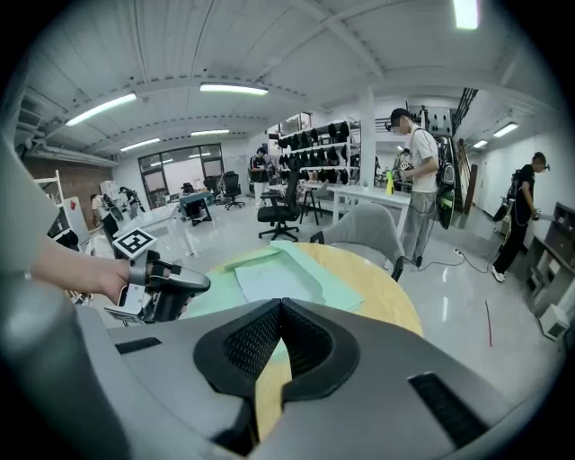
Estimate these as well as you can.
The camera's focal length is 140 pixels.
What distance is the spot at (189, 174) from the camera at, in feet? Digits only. 15.0
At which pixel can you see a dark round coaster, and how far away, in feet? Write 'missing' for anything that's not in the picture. missing
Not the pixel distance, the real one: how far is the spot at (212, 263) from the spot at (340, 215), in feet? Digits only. 8.2
